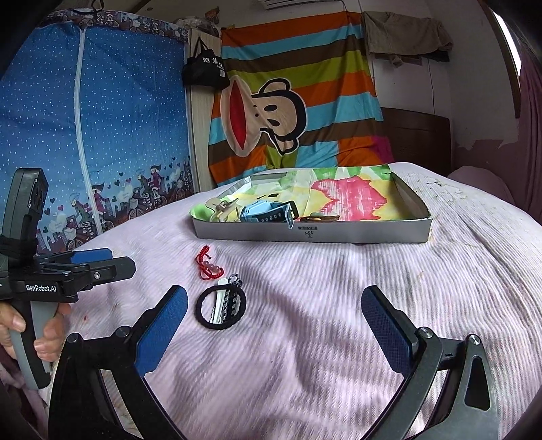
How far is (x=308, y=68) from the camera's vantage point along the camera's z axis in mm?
1288

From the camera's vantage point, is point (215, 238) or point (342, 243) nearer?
point (342, 243)

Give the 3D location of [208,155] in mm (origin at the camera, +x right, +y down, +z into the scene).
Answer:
(-486, -552, 1471)

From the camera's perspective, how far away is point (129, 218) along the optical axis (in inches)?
33.48

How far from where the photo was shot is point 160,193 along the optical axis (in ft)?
3.353

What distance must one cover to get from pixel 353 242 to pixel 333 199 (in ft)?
0.513

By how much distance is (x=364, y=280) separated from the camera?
0.609ft

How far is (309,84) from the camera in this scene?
1.331 meters

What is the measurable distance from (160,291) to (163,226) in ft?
0.476

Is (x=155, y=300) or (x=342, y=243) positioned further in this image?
(x=342, y=243)

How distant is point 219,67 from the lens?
3.582 feet

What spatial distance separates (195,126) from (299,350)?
152.0 cm

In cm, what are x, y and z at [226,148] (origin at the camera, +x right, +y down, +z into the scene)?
(-33.2, -58.6, 142.0)

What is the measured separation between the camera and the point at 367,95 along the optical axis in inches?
47.43

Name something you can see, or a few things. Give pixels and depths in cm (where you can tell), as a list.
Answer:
- grey tray (312, 233): 25.5 cm
- brown hair tie (320, 217)
- blue watch (267, 211)
- black hair tie (221, 306)
- red bead bracelet (208, 266)
- blue printed curtain (91, 135)

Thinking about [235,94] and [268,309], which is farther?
[235,94]

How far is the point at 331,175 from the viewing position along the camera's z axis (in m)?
0.444

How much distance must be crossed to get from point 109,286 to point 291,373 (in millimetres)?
225
